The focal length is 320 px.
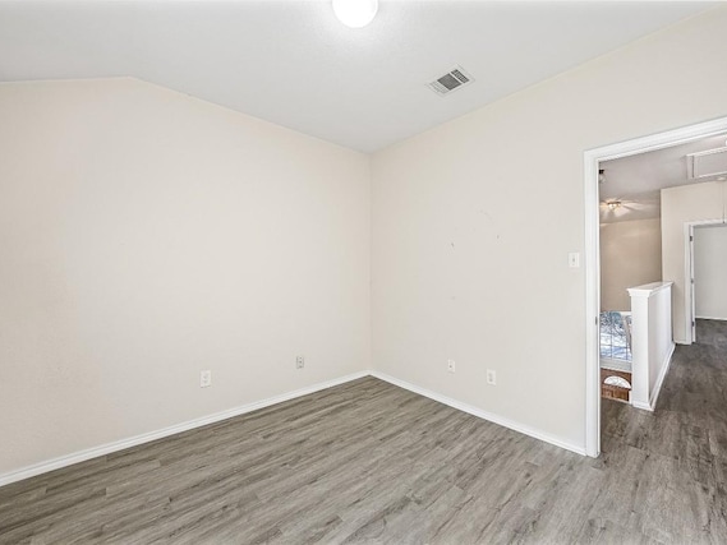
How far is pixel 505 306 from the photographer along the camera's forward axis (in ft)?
8.38

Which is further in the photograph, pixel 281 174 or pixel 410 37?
pixel 281 174

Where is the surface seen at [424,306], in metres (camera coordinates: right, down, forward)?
(0.64, 0.35, 3.21)

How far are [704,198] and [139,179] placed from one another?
733 centimetres

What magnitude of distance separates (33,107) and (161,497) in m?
2.46

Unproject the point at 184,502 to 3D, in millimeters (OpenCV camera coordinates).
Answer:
(-973, 1258, 1758)

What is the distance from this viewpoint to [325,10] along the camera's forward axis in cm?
168

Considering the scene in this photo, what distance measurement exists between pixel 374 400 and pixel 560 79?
304 centimetres

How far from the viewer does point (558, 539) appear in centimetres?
144

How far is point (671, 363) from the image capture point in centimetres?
413

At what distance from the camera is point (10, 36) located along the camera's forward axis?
1724mm

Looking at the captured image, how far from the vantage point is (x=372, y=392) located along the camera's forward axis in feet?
10.7

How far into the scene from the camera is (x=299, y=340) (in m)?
3.20

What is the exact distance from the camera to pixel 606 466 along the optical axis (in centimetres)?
195

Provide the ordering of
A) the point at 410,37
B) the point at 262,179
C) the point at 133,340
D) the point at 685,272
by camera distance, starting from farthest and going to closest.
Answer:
the point at 685,272 → the point at 262,179 → the point at 133,340 → the point at 410,37

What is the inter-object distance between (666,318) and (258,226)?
538 cm

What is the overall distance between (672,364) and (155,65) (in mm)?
6391

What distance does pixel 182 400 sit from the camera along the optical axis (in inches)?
99.7

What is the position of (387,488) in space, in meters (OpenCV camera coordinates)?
(0.15, 1.26, 1.83)

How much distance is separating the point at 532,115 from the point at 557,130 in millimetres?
246

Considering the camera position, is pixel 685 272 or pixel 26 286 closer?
pixel 26 286

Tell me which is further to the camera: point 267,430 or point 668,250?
point 668,250

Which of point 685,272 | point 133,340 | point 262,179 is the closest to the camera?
point 133,340
